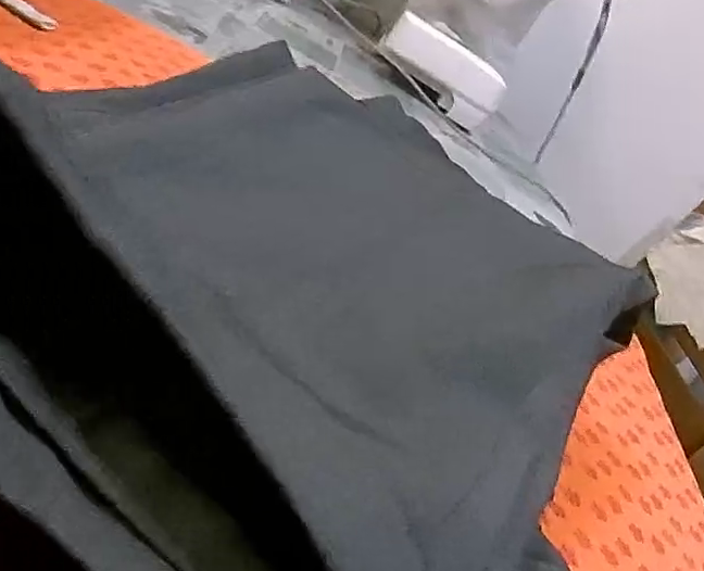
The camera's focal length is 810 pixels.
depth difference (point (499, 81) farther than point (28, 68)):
20.7 inches
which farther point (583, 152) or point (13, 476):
Point (583, 152)
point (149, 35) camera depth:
21.2 inches
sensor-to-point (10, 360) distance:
6.0 inches
